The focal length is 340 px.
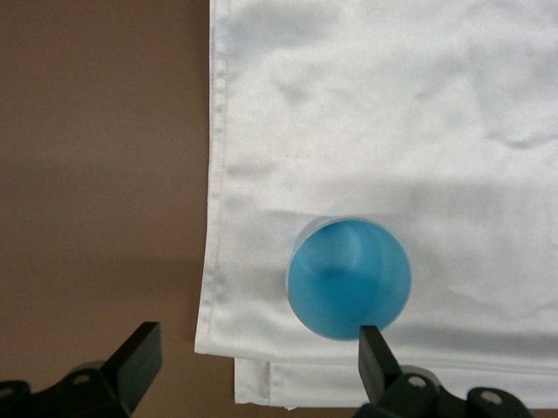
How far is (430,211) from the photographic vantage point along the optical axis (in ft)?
0.924

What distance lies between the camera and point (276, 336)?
28.2 cm

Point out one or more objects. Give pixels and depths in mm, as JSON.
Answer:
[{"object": "blue cup", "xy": [350, 277], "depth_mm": 279}]

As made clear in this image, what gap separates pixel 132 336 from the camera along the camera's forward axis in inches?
5.24

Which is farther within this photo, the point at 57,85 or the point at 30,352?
the point at 30,352

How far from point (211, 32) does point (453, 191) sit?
0.230 m

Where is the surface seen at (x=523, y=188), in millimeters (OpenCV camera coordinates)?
(203, -20, 281)

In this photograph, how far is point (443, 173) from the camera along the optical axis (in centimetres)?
27.9

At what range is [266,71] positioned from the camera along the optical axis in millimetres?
264

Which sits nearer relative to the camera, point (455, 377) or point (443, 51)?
point (443, 51)

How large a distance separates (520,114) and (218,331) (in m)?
0.306

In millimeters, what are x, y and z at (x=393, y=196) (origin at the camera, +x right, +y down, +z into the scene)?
(93, -14, 280)

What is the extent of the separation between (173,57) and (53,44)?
3.74 inches

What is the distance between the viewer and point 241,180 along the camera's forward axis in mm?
277

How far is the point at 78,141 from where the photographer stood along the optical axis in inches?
10.82

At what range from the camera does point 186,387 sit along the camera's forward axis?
296mm

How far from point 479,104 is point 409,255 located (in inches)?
5.36
